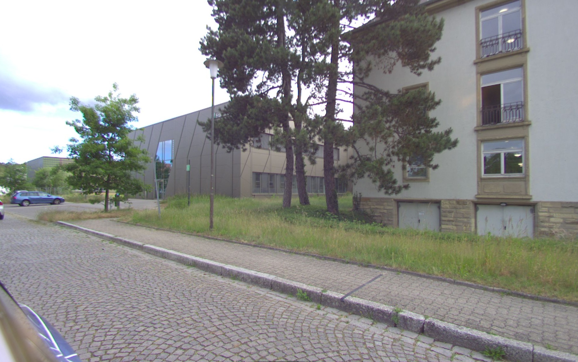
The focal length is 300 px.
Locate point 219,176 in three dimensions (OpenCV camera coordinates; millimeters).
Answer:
(-6660, -303, 30562)

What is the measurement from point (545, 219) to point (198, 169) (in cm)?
2887

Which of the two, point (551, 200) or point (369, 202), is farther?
point (369, 202)

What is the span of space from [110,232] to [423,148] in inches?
484

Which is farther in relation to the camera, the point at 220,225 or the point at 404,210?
the point at 404,210

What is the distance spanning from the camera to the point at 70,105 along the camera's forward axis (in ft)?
56.5

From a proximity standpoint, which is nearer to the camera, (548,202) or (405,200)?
(548,202)

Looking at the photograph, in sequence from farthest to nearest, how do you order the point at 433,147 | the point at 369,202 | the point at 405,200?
1. the point at 369,202
2. the point at 405,200
3. the point at 433,147

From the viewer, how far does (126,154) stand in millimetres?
17496

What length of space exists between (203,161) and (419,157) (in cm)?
2449

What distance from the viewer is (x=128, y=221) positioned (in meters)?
13.1

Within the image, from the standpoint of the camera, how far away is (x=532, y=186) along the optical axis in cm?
1434

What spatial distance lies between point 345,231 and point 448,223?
32.3 feet

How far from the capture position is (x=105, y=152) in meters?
17.0

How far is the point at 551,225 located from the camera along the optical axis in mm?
13816

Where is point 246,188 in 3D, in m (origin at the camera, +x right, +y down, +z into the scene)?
(-3.65, 0.84, 28.98)

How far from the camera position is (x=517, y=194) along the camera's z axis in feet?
48.3

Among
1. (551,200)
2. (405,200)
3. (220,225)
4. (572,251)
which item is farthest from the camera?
(405,200)

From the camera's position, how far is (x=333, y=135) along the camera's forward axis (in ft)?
37.9

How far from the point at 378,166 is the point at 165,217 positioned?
346 inches

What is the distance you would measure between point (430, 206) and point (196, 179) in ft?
78.9

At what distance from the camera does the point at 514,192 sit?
14767 millimetres

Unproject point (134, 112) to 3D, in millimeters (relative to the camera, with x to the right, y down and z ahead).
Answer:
(-9549, -4120, 19077)
